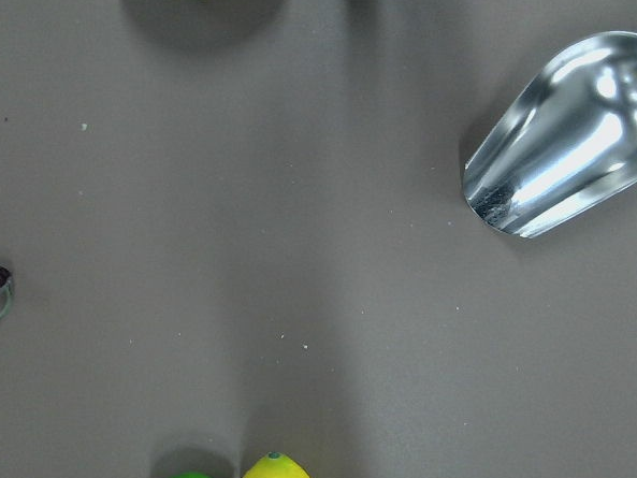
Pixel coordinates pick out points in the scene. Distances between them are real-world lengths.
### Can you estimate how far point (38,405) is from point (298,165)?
290 mm

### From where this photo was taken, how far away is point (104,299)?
398 mm

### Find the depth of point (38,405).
407 mm

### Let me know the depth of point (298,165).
377 mm

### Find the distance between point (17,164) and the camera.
403 mm

